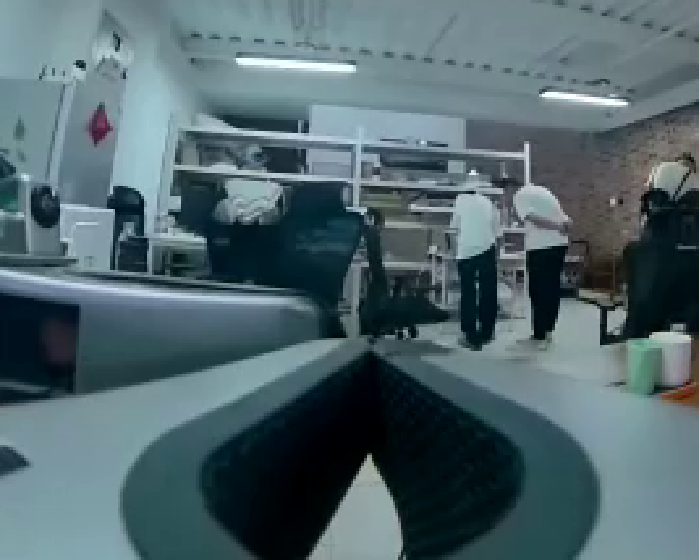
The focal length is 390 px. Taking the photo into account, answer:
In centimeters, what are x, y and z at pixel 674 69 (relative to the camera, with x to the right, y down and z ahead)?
(347.2, -195.1, 301.1)

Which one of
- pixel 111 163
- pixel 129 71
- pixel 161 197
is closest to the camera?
pixel 111 163

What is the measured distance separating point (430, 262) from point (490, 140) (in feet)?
4.997

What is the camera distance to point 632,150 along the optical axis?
12.222 feet

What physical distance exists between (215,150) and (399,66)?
2.092 metres

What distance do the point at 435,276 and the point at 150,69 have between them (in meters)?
2.983

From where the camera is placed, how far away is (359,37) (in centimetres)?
315.3

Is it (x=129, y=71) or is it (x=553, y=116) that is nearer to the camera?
(x=129, y=71)

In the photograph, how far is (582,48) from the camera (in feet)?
9.571

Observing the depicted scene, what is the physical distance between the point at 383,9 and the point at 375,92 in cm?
109.8

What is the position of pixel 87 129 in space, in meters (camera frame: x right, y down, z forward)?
(-1.066, -0.534, 1.353)

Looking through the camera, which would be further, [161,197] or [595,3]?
[161,197]

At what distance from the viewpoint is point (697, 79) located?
282.4 cm

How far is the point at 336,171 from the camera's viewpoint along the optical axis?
12.639ft

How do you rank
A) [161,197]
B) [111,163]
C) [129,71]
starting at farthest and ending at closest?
[161,197], [129,71], [111,163]

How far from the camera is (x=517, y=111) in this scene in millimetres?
3750

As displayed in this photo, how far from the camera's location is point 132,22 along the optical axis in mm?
1949

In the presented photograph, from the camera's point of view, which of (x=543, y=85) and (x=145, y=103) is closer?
(x=145, y=103)

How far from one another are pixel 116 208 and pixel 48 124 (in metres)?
0.997

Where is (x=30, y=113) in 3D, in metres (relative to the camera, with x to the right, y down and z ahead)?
(-1.224, -0.531, 1.179)

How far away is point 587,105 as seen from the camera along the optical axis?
3726 millimetres

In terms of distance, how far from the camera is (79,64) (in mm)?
1324

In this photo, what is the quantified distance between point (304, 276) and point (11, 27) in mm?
1856
